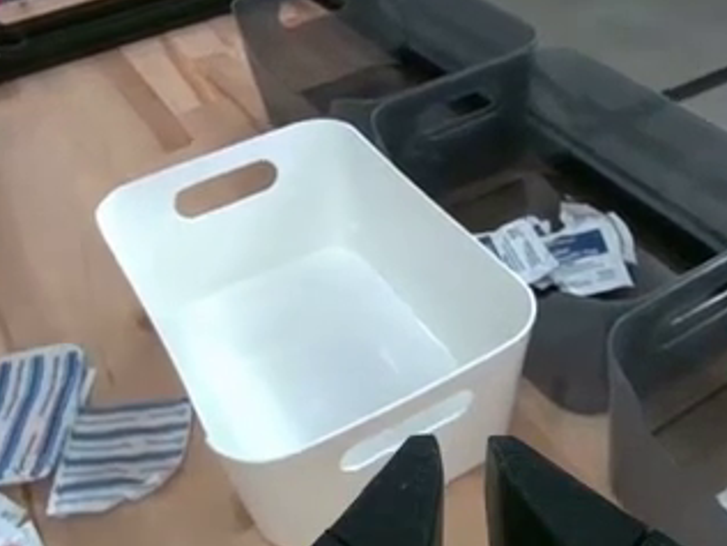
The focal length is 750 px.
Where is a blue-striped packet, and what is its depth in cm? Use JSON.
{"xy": [127, 441], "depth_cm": 35.8}
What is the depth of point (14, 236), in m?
0.485
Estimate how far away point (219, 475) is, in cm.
34.3
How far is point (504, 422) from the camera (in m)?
0.321
